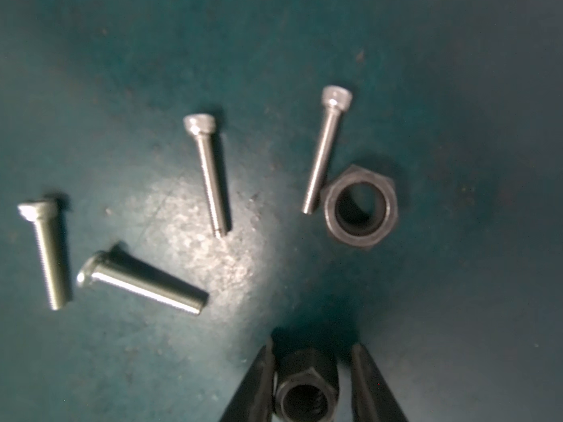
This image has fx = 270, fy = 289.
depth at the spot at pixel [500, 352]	8.7 cm.
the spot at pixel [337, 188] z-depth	7.4 cm.
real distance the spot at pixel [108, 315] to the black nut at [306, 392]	7.5 cm.
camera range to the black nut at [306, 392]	9.3 cm.
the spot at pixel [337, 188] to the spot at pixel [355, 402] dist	6.1 cm.
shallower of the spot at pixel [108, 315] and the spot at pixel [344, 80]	The spot at pixel [344, 80].
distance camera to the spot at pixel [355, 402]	8.1 cm.
